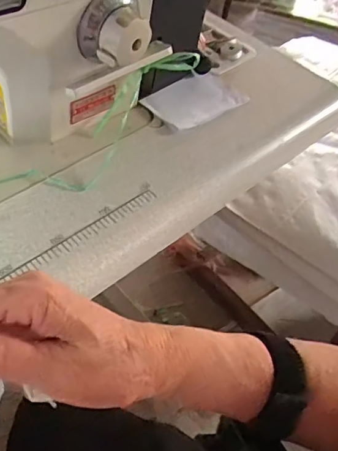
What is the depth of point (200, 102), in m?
0.510
